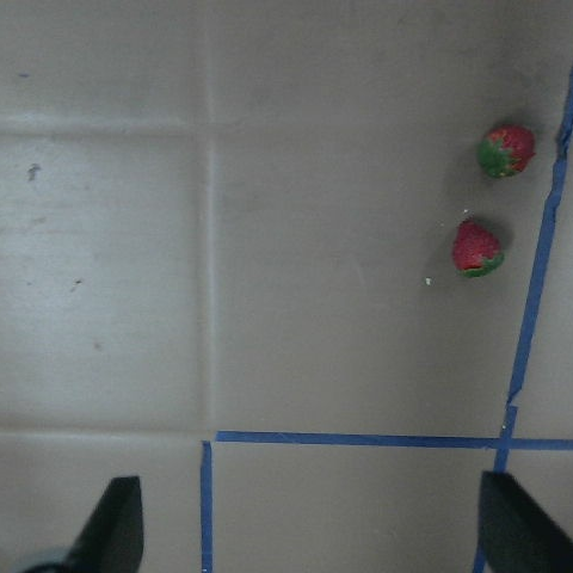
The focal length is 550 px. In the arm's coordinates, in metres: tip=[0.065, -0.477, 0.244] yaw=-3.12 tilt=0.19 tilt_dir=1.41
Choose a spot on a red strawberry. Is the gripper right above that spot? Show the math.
Red strawberry: at (476, 256)
Going straight down, the gripper lands at: (295, 272)
Error right in the image ≈ 0.118 m
Error up in the image ≈ 0.018 m
Image right, in the arm's axes = (cos(yaw), sin(yaw)) = (cos(-3.12), sin(-3.12)) = (-1.000, -0.022)
Image up, in the arm's axes = (-sin(yaw), cos(yaw)) = (0.022, -1.000)
Move = error right × image right + error up × image up = 0.118 × (-1.000, -0.022) + 0.018 × (0.022, -1.000) = (-0.118, -0.021) m
New position = tip + move = (0.065, -0.477) + (-0.118, -0.021) = (-0.053, -0.498) m
Distance to move = √((-0.118)² + (-0.021)²) = 0.120 m
Lined up (within 0.02 m)? 0.120 ≥ 0.02, so no
